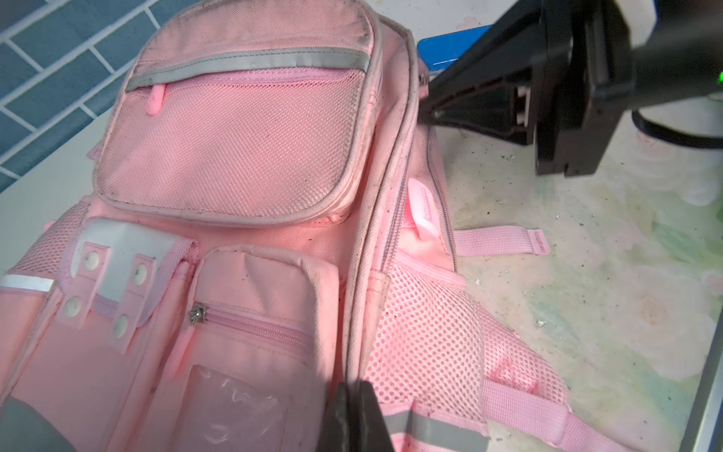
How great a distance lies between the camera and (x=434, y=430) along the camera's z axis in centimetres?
10.4

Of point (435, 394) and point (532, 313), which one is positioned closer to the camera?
point (435, 394)

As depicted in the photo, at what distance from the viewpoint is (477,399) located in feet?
0.370

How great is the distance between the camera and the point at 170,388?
0.141 m

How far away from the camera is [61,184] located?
32.7 centimetres

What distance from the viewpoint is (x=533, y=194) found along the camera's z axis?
27.9cm

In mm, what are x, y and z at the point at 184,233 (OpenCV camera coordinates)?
(-113, -9, 172)

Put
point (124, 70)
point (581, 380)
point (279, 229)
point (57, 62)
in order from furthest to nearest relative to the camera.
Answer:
1. point (124, 70)
2. point (57, 62)
3. point (581, 380)
4. point (279, 229)

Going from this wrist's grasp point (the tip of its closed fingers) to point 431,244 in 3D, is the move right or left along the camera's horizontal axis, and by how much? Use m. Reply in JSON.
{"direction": "right", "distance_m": 0.044}

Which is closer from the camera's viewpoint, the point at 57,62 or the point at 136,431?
the point at 136,431

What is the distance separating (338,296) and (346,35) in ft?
0.459

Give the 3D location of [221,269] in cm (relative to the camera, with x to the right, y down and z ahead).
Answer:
(-7.1, 1.2, 13.9)

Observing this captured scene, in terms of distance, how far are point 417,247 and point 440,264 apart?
0.056ft

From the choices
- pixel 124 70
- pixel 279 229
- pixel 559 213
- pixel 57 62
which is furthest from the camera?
pixel 124 70

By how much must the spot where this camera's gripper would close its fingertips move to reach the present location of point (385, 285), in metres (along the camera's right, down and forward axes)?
(0.015, -0.035, 0.013)

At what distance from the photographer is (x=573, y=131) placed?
120mm

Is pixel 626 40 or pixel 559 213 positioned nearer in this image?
pixel 626 40

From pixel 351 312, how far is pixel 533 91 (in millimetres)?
137

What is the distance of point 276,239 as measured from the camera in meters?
0.141

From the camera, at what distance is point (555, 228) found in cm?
26.4

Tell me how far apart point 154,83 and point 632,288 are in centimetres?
44.6

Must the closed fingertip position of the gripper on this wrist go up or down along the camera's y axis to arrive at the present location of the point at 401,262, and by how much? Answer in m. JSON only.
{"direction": "up", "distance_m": 0.043}

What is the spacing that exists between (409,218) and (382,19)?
0.121m

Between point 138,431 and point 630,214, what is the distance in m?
0.450

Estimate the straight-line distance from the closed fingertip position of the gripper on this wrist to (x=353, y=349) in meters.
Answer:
0.014

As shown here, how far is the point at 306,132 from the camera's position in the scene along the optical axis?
141 millimetres

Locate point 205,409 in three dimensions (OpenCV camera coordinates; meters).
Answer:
(-0.075, 0.077, 0.130)
